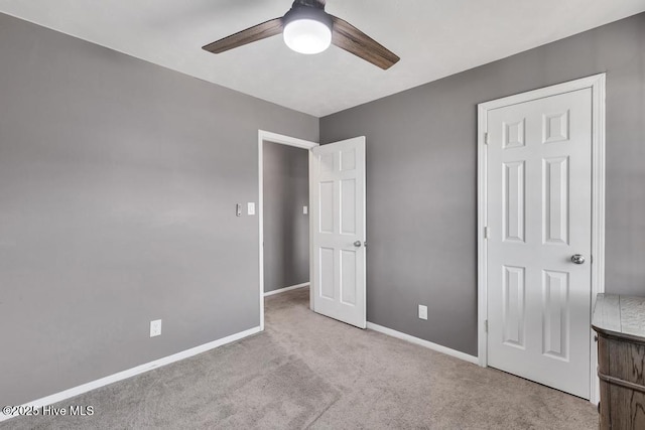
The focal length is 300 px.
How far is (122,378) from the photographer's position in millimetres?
2207

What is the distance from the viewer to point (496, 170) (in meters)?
2.30

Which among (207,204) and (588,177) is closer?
(588,177)

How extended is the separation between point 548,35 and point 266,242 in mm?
3790

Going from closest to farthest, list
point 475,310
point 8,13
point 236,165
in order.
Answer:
1. point 8,13
2. point 475,310
3. point 236,165

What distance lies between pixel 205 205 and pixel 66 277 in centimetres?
108

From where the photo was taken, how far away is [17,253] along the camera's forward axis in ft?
6.02

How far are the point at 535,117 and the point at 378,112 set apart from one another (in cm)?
140

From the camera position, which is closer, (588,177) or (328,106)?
(588,177)

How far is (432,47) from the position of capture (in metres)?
2.12

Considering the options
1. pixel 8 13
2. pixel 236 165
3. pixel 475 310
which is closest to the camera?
pixel 8 13

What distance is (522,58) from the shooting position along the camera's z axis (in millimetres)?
2176

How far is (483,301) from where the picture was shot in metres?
2.38

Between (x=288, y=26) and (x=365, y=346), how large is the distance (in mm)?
2561

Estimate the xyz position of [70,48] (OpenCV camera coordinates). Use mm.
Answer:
(-1713, -1129, 2010)

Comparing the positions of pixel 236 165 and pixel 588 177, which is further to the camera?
pixel 236 165

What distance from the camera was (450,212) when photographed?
2.58 meters

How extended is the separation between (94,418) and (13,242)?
1.19 m

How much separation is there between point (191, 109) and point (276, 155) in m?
2.04

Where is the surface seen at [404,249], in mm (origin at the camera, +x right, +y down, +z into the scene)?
(803, 335, 2896)

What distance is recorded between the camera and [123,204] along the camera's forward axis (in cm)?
223

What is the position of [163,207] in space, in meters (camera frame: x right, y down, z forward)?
(-1.30, -0.06, 2.43)

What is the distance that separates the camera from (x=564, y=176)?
200cm
